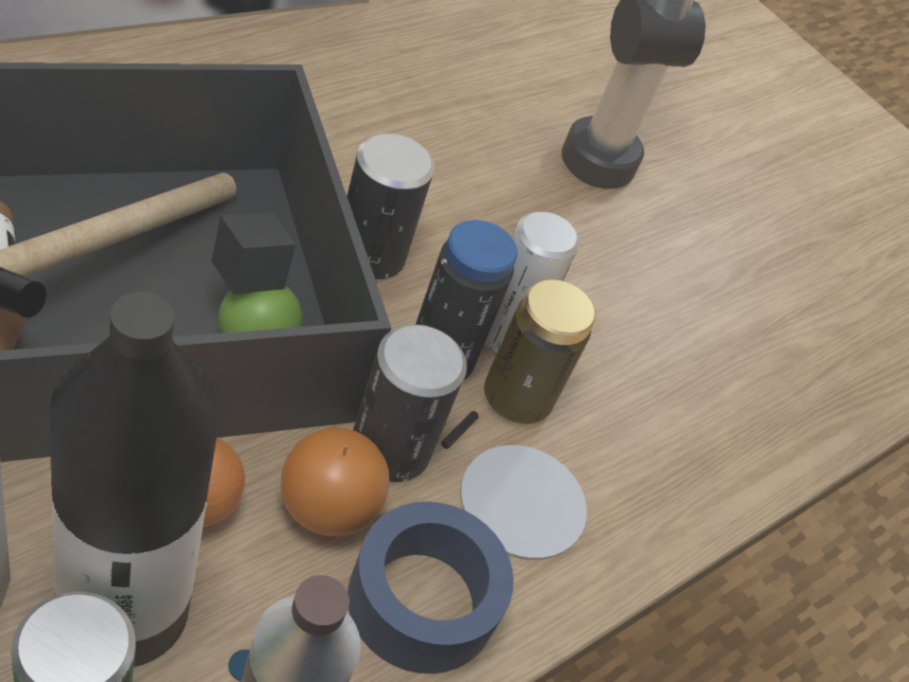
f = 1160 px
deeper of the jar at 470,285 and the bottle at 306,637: The jar.
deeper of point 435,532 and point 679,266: Point 679,266.
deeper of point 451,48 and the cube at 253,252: Point 451,48.
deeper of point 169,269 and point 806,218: Point 806,218.
